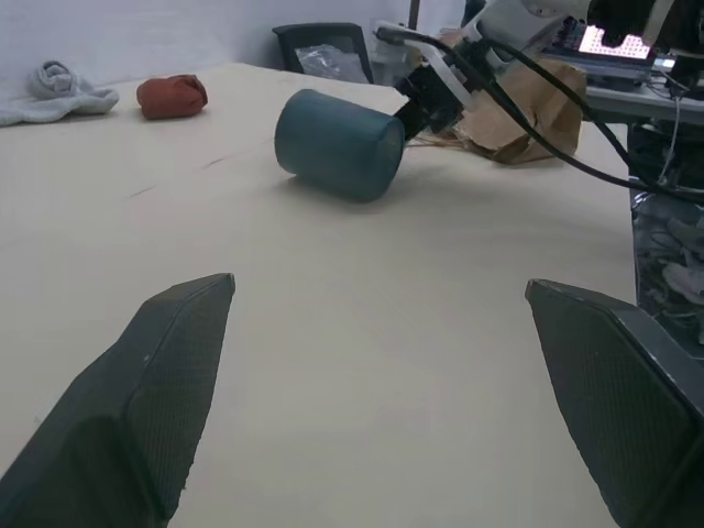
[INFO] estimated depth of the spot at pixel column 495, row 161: 0.486 meters
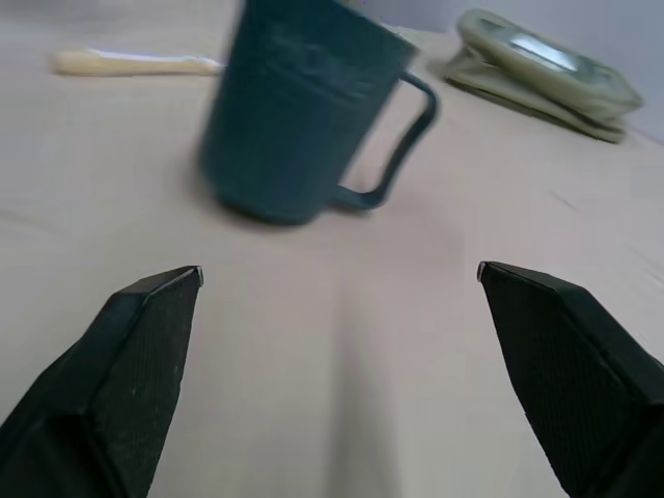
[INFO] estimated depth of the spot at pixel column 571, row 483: 0.067 meters
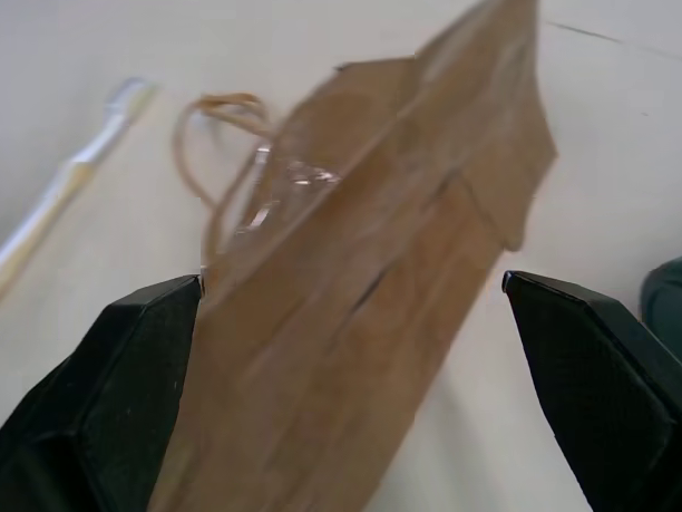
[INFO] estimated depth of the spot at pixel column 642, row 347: 0.065 meters
